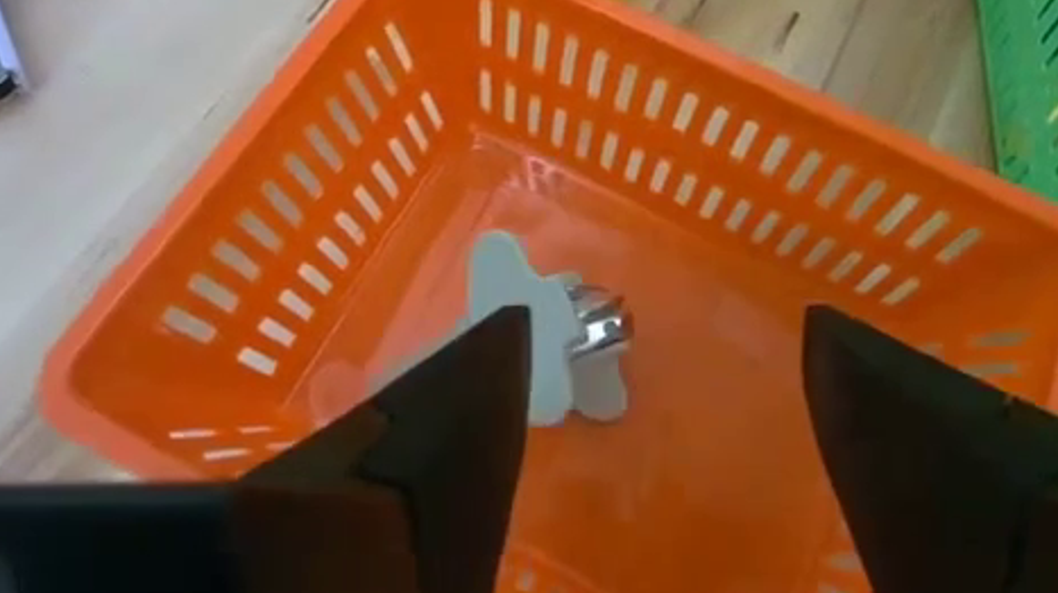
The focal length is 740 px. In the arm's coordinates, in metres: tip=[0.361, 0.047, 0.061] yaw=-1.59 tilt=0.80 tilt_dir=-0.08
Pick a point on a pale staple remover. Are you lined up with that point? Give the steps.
Pale staple remover: pixel (549, 345)
Spot straight below the gripper: (630, 415)
Error right in the picture ≈ -0.019 m
Error up in the picture ≈ 0.005 m
Picture right, in the arm's axes = (cos(yaw), sin(yaw)) = (cos(-1.59), sin(-1.59)) = (-0.019, -1.000)
Picture up, in the arm's axes = (-sin(yaw), cos(yaw)) = (1.000, -0.019)
Move = error right · picture right + error up · picture up = -0.019 · (-0.019, -1.000) + 0.005 · (1.000, -0.019) = (0.005, 0.019) m
Target = tip + move = (0.361, 0.047) + (0.005, 0.019) = (0.366, 0.066) m
Distance to move = √(0.005² + 0.019²) = 0.01965 m
Lined up (within 0.02 m)? 0.01965 < 0.02, so yes
